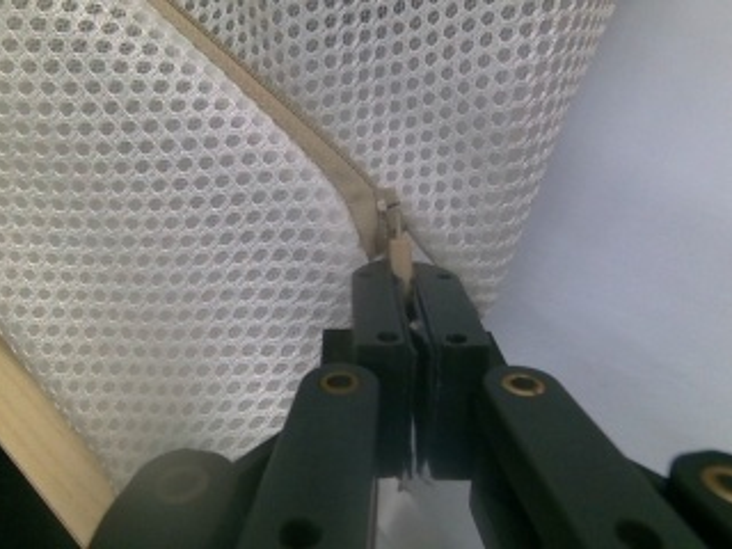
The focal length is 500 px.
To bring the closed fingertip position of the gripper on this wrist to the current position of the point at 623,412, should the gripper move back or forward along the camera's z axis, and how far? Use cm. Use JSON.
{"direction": "forward", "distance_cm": 4.3}

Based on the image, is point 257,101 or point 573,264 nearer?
point 257,101

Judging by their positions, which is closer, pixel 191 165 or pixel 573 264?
pixel 191 165

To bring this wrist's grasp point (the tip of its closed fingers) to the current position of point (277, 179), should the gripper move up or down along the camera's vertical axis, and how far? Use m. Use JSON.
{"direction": "up", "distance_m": 0.027}

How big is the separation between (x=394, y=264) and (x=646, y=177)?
10.4cm

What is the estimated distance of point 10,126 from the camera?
0.329 ft

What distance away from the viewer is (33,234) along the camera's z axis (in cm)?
11.0

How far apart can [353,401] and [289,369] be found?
0.053 meters

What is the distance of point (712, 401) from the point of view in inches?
5.71

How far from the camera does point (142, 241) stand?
0.111 metres

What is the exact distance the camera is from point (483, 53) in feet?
0.334

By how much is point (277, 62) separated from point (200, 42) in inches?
1.05

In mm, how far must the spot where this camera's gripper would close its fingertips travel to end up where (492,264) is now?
30

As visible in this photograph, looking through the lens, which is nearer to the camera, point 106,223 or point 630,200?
point 106,223

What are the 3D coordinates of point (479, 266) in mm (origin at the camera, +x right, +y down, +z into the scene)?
(28, -2, 124)

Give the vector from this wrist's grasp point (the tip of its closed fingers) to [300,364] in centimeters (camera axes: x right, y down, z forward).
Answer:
(-2.2, 1.5, 0.7)

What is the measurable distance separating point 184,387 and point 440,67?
0.097 meters

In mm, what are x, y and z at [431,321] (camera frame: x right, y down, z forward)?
(11, 8, 83)

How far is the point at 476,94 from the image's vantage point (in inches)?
4.26

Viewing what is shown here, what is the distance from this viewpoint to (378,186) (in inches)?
4.60

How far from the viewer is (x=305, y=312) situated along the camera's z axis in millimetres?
117

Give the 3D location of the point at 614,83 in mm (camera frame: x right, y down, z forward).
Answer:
(82, -63, 166)

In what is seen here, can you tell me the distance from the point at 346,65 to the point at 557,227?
93 mm

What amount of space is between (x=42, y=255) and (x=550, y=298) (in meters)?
0.146

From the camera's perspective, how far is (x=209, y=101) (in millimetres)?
100
